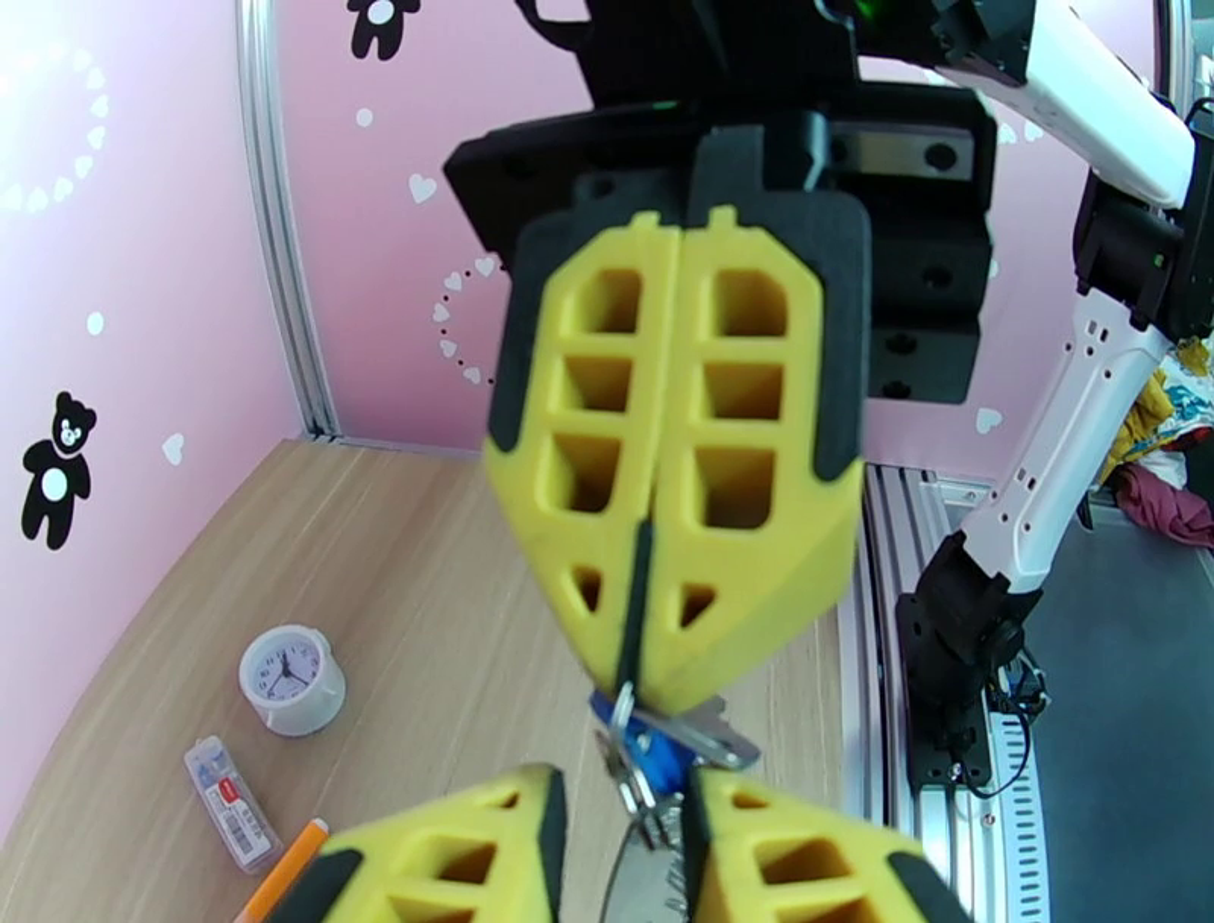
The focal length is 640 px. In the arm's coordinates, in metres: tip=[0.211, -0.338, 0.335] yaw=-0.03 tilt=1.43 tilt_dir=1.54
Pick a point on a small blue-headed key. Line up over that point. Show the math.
Small blue-headed key: pixel (650, 752)
Where the gripper would land: (637, 787)
Offset right in the image ≈ 0.002 m
Offset up in the image ≈ -0.001 m
Image right, in the arm's axes = (cos(yaw), sin(yaw)) = (cos(-0.03), sin(-0.03)) = (1.000, -0.030)
Image up, in the arm's axes = (-sin(yaw), cos(yaw)) = (0.030, 1.000)
Move = offset right * image right + offset up * image up = 0.002 * (1.000, -0.030) + (-0.001) * (0.030, 1.000) = (0.002, -0.001) m
Goal = tip + move = (0.211, -0.338) + (0.002, -0.001) = (0.213, -0.339) m
Length of the move = sqrt(0.002^2 + (-0.001)^2) = 0.002 m
Lined up before the move (within 0.02 m)? 0.002 < 0.02, so yes
